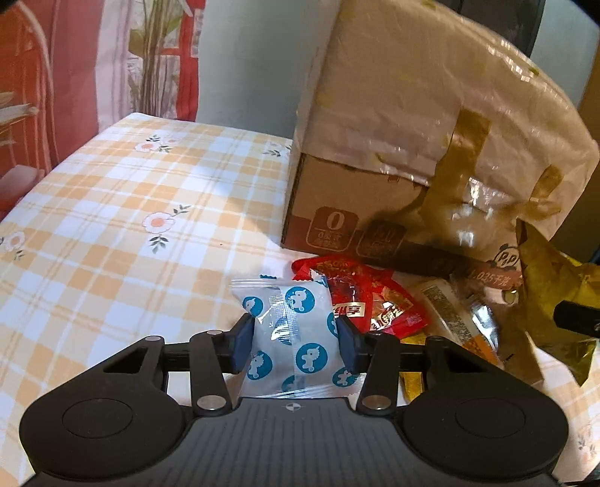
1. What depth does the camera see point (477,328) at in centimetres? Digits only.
18.3
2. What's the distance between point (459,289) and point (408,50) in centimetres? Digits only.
22.3
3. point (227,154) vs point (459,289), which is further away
point (227,154)
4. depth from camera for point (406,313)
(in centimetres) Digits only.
19.6
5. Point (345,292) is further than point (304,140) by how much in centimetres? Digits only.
2.8
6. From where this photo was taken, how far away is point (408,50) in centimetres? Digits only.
12.3
